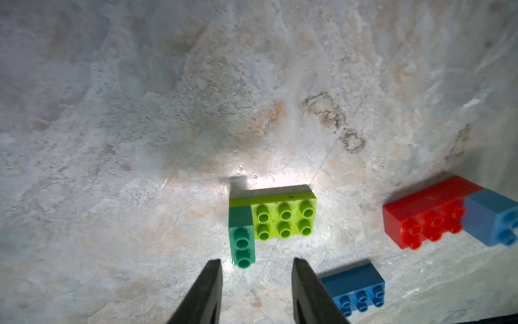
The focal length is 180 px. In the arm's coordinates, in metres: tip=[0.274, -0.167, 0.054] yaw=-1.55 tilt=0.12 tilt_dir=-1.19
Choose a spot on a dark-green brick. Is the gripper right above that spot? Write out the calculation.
Dark-green brick: pixel (241, 241)
Going straight down, the gripper lands at: (253, 241)
Gap right in the image ~ -0.007 m
Gap up in the image ~ 0.000 m
Image right, in the arm's axes = (cos(yaw), sin(yaw)) = (cos(-1.55), sin(-1.55)) = (0.021, -1.000)
Image up, in the arm's axes = (-sin(yaw), cos(yaw)) = (1.000, 0.021)
Move = gap right * image right + gap up * image up = -0.007 * (0.021, -1.000) + 0.000 * (1.000, 0.021) = (0.000, 0.007) m
Goal = tip + move = (0.274, -0.167) + (0.000, 0.007) = (0.274, -0.160) m
Distance to move = sqrt(0.000**2 + 0.007**2) = 0.007 m
Lined up (within 0.02 m)? 0.007 < 0.02, so yes
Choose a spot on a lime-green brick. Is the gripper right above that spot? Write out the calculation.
Lime-green brick: pixel (284, 221)
Going straight down, the gripper lands at: (253, 241)
Gap right in the image ~ 0.025 m
Gap up in the image ~ -0.006 m, ignoring height (the point only appears above the landing spot because of the viewpoint)
Image right, in the arm's axes = (cos(yaw), sin(yaw)) = (cos(-1.55), sin(-1.55)) = (0.021, -1.000)
Image up, in the arm's axes = (-sin(yaw), cos(yaw)) = (1.000, 0.021)
Move = gap right * image right + gap up * image up = 0.025 * (0.021, -1.000) + (-0.006) * (1.000, 0.021) = (-0.005, -0.025) m
Goal = tip + move = (0.274, -0.167) + (-0.005, -0.025) = (0.269, -0.192) m
Distance to move = sqrt((-0.005)**2 + (-0.025)**2) = 0.025 m
Lined up (within 0.02 m)? 0.025 >= 0.02, so no
